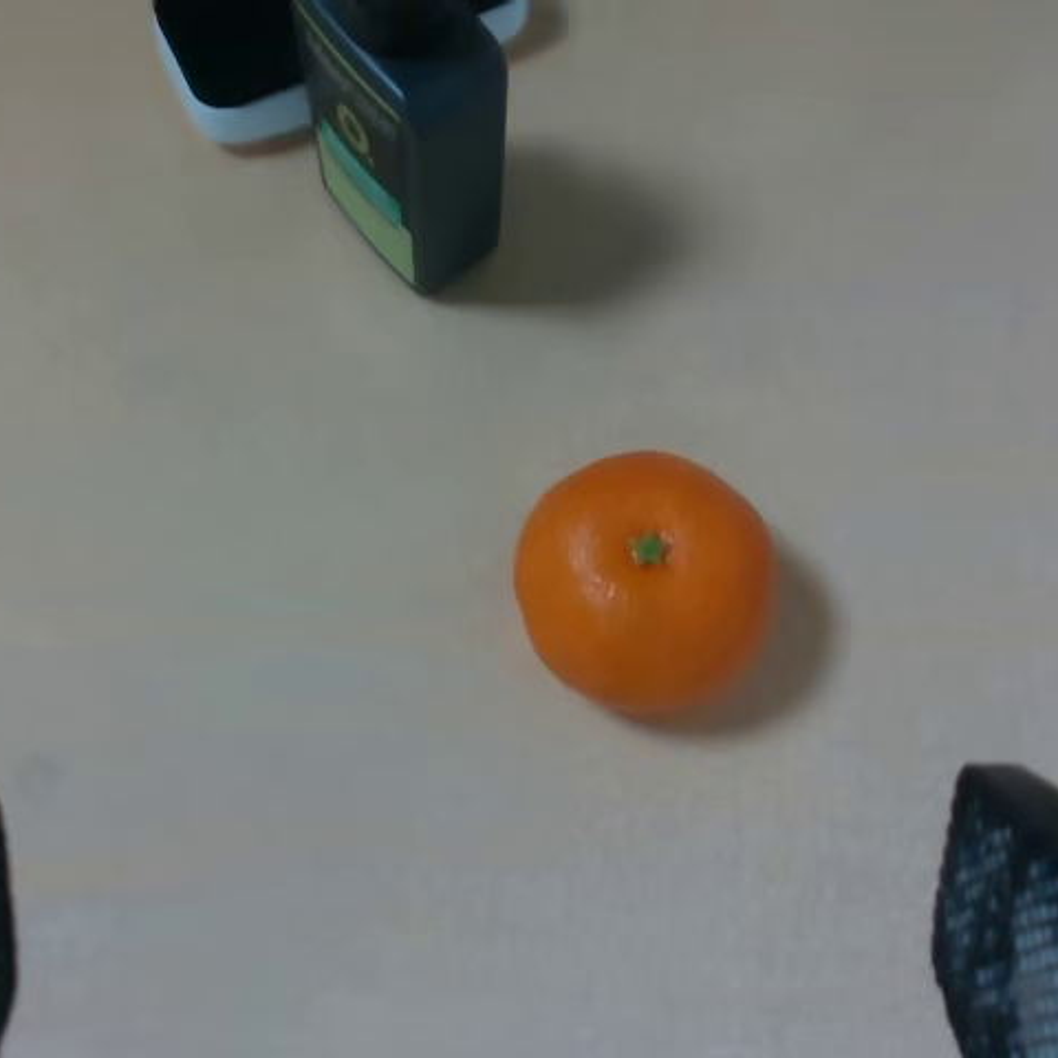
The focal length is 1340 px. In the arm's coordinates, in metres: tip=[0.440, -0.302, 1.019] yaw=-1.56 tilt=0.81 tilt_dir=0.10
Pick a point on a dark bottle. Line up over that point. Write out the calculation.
Dark bottle: at (406, 76)
Going straight down, the gripper lands at: (504, 1031)
Error right in the image ≈ -0.017 m
Error up in the image ≈ 0.241 m
Image right, in the arm's axes = (cos(yaw), sin(yaw)) = (cos(-1.56), sin(-1.56)) = (0.011, -1.000)
Image up, in the arm's axes = (-sin(yaw), cos(yaw)) = (1.000, 0.011)
Move = error right × image right + error up × image up = -0.017 × (0.011, -1.000) + 0.241 × (1.000, 0.011) = (0.241, 0.020) m
New position = tip + move = (0.440, -0.302) + (0.241, 0.020) = (0.681, -0.282) m
Length of the move = √(0.241² + 0.020²) = 0.242 m
Lined up already (within 0.02 m)? 0.242 ≥ 0.02, so no
